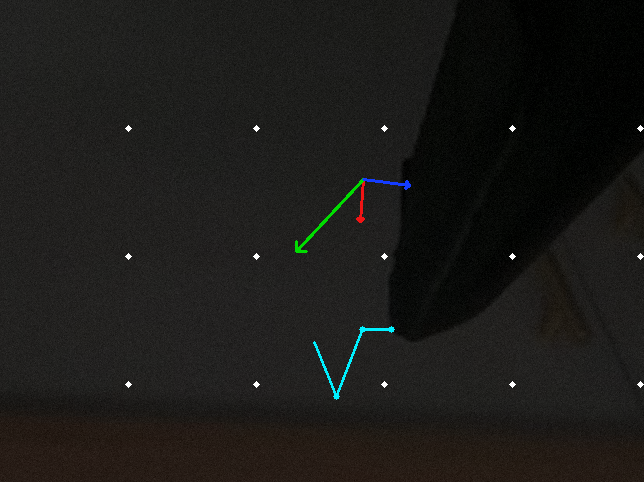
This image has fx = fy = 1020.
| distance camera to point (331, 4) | 78.2 centimeters. |
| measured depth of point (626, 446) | 49.9 centimeters. |
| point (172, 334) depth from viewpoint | 50.4 centimeters. |
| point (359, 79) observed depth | 71.5 centimeters. |
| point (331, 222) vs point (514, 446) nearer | Point (514, 446). |
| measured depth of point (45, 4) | 69.8 centimeters. |
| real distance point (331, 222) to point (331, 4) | 24.7 centimeters. |
